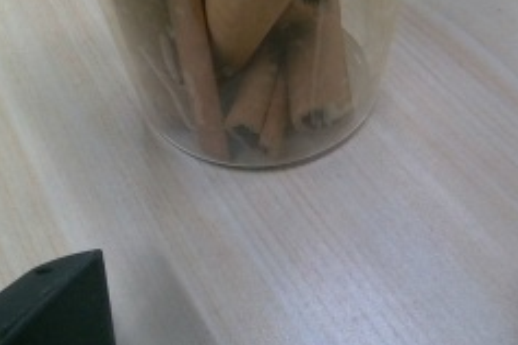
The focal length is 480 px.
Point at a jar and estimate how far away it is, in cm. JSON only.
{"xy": [256, 51], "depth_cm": 9.4}
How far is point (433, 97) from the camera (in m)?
0.127
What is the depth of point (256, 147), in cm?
11.0
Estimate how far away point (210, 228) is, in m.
0.109
